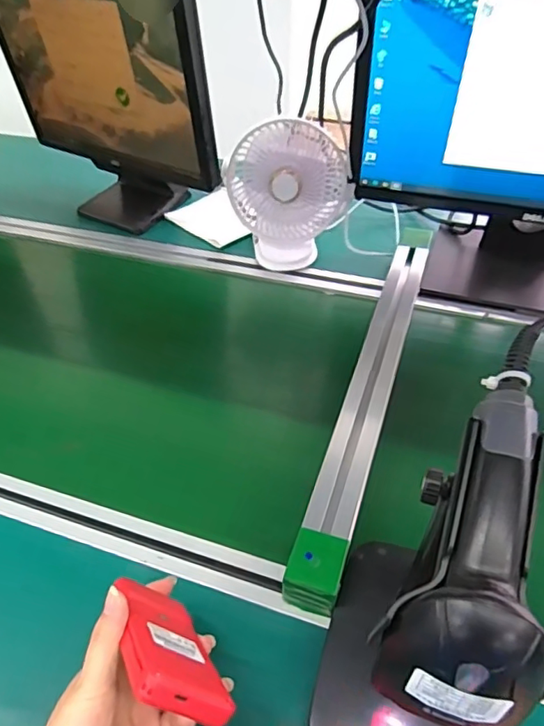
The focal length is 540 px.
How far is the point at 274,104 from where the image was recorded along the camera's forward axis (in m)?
0.784

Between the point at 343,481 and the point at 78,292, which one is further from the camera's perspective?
the point at 78,292

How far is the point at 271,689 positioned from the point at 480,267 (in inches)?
24.08

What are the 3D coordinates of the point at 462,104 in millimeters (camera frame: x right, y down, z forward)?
(204, -275, 629)

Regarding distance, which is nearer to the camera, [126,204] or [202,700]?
[202,700]

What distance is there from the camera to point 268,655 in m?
0.410

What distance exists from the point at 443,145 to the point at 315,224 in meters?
0.176

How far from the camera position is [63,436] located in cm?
142.3

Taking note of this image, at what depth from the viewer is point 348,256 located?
0.901 meters

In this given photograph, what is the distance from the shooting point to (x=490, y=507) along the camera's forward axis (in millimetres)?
235

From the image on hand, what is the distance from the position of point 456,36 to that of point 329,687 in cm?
61.0

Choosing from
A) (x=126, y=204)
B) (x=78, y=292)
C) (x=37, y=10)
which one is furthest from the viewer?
(x=78, y=292)

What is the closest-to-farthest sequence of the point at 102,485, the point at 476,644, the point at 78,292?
the point at 476,644, the point at 78,292, the point at 102,485

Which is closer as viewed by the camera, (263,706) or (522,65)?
(263,706)

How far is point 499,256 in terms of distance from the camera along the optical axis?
0.764 metres

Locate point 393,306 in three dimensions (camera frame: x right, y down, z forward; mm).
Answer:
(141, -62, 653)

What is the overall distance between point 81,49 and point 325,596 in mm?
750

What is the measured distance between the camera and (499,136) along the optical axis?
0.649m

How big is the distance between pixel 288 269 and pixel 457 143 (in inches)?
10.30

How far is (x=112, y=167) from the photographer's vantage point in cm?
89.6

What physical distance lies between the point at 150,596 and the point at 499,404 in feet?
0.870

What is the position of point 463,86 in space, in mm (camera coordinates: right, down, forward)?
(200, -287, 616)

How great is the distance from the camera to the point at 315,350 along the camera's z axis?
37.34 inches
